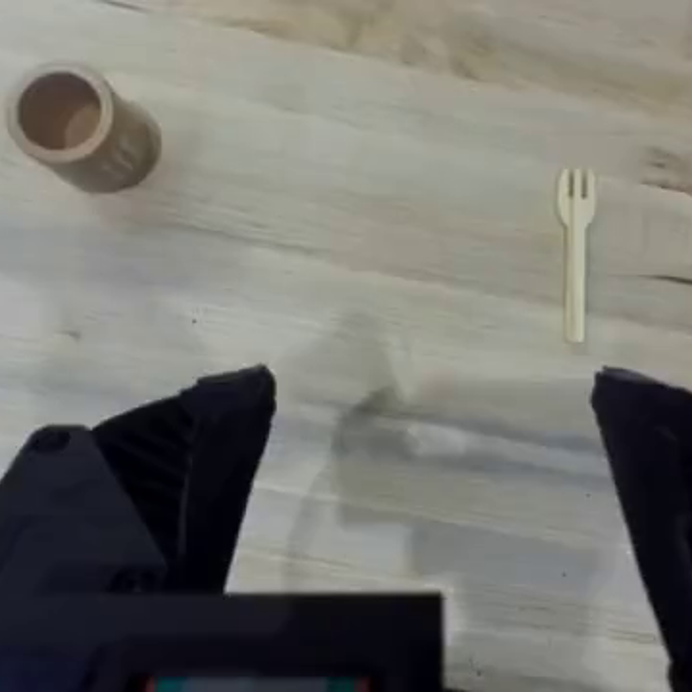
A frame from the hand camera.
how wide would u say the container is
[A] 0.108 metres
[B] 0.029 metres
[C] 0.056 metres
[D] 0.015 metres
[C] 0.056 metres
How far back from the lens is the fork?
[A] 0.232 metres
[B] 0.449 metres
[B] 0.449 metres
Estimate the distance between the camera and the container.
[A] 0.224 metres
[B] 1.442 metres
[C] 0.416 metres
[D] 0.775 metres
[C] 0.416 metres
